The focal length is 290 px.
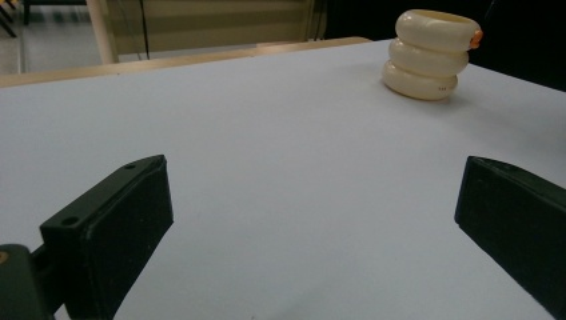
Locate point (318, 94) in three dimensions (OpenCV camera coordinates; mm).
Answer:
(46, -87, 380)

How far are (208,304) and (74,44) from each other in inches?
111.55

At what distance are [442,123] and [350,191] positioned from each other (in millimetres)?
193

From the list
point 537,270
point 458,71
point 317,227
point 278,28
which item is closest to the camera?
point 537,270

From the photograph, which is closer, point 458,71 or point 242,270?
point 242,270

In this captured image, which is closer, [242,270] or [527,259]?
[527,259]

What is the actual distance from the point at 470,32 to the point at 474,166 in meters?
0.341

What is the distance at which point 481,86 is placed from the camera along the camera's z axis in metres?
0.465

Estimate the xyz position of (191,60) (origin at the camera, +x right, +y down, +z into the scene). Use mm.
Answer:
(-156, -170, 492)

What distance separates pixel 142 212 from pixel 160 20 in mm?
1594

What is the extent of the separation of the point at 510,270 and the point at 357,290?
99 mm

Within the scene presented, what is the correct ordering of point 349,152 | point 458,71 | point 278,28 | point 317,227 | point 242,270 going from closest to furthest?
point 242,270 → point 317,227 → point 349,152 → point 458,71 → point 278,28

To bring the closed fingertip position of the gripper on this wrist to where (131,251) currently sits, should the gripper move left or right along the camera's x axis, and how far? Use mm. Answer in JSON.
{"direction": "left", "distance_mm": 47}

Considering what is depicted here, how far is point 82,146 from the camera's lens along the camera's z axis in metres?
0.240

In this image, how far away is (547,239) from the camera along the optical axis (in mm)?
67

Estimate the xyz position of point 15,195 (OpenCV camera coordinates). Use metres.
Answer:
(-0.178, 0.023, 0.191)

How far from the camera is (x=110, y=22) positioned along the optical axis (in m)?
1.289

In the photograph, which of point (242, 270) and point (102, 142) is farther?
point (102, 142)

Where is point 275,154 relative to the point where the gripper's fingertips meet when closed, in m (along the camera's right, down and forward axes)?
(-0.017, -0.007, 0.150)

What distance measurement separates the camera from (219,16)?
1560mm

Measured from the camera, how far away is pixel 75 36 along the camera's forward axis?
2.412 meters

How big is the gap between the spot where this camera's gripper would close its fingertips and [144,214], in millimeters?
60

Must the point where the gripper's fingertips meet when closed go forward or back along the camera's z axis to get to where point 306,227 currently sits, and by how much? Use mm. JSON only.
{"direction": "forward", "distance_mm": 85}

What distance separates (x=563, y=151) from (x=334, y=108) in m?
0.258

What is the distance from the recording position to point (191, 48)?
1.565 metres

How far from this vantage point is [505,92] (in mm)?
454

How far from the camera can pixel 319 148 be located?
276 millimetres
